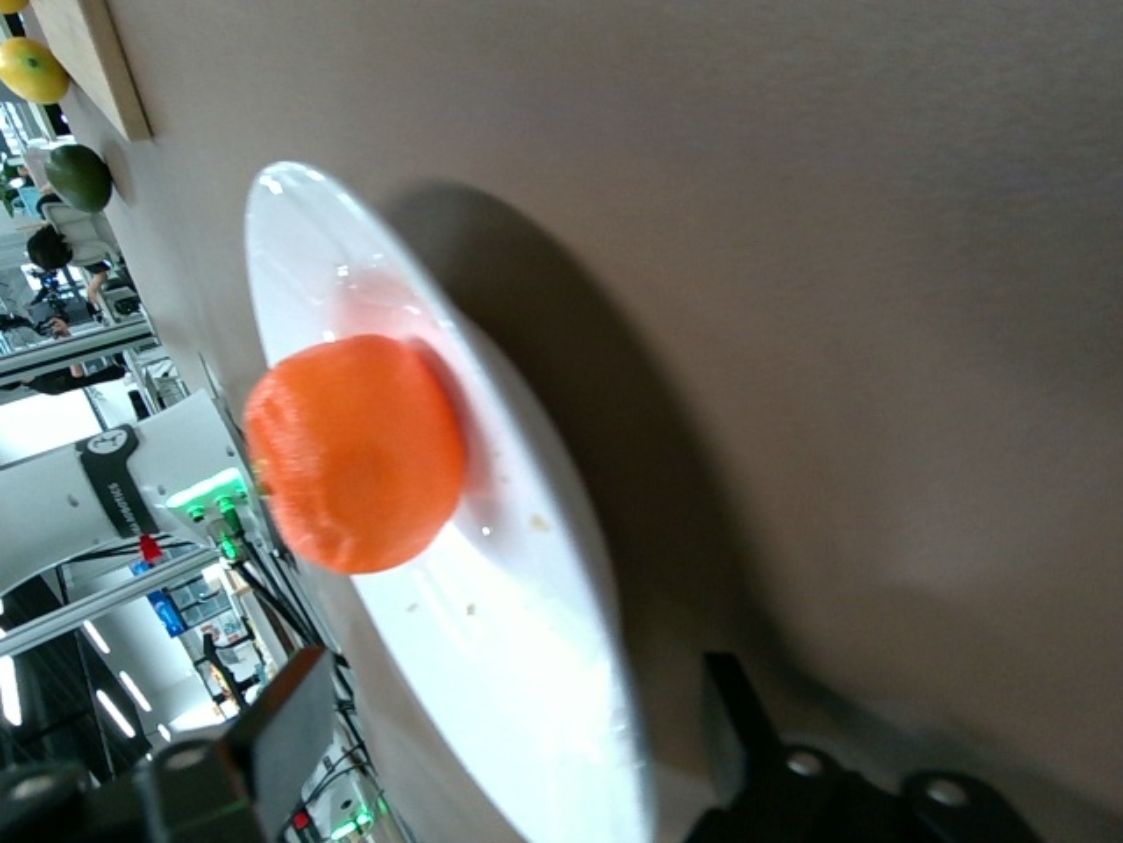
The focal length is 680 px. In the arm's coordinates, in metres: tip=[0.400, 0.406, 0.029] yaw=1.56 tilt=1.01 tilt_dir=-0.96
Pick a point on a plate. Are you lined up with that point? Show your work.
Plate: at (311, 239)
Going straight down, the gripper lands at: (618, 605)
Offset right in the picture: about -0.107 m
Offset up in the picture: about 0.075 m
Picture right, in the arm's axes = (cos(yaw), sin(yaw)) = (cos(1.56), sin(1.56)) = (0.011, 1.000)
Picture up, in the arm's axes = (-sin(yaw), cos(yaw)) = (-1.000, 0.011)
Move = offset right * picture right + offset up * picture up = -0.107 * (0.011, 1.000) + 0.075 * (-1.000, 0.011) = (-0.076, -0.106) m
New position = tip + move = (0.400, 0.406) + (-0.076, -0.106) = (0.324, 0.300) m
Distance to move = sqrt((-0.076)^2 + (-0.106)^2) = 0.130 m
Lined up (within 0.02 m)? 0.130 >= 0.02, so no
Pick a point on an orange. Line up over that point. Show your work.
Orange: at (358, 455)
Going straight down, the gripper lands at: (618, 605)
Offset right in the picture: about -0.064 m
Offset up in the picture: about 0.030 m
Picture right, in the arm's axes = (cos(yaw), sin(yaw)) = (cos(1.56), sin(1.56)) = (0.011, 1.000)
Picture up, in the arm's axes = (-sin(yaw), cos(yaw)) = (-1.000, 0.011)
Move = offset right * picture right + offset up * picture up = -0.064 * (0.011, 1.000) + 0.030 * (-1.000, 0.011) = (-0.031, -0.064) m
New position = tip + move = (0.400, 0.406) + (-0.031, -0.064) = (0.369, 0.342) m
Distance to move = sqrt((-0.031)^2 + (-0.064)^2) = 0.071 m
Lined up before moving (within 0.02 m)? 0.071 >= 0.02, so no
